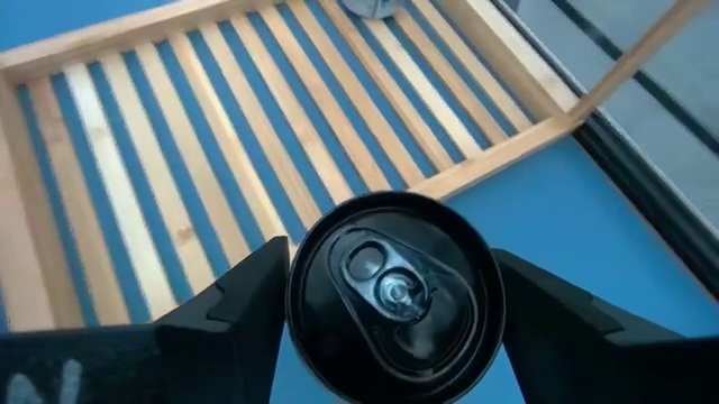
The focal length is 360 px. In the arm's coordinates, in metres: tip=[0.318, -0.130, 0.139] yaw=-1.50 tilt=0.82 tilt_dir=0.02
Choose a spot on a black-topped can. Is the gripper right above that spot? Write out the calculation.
Black-topped can: pixel (393, 294)
Where the gripper would land: (401, 264)
Error right in the picture: about -0.005 m
Error up in the picture: about -0.012 m
Picture right, in the arm's axes = (cos(yaw), sin(yaw)) = (cos(-1.50), sin(-1.50)) = (0.071, -0.997)
Picture up, in the arm's axes = (-sin(yaw), cos(yaw)) = (0.997, 0.071)
Move = error right * picture right + error up * picture up = -0.005 * (0.071, -0.997) + (-0.012) * (0.997, 0.071) = (-0.012, 0.004) m
New position = tip + move = (0.318, -0.130) + (-0.012, 0.004) = (0.306, -0.126) m
Length of the move = sqrt((-0.012)^2 + 0.004^2) = 0.013 m
Lined up (within 0.02 m)? 0.013 < 0.02, so yes
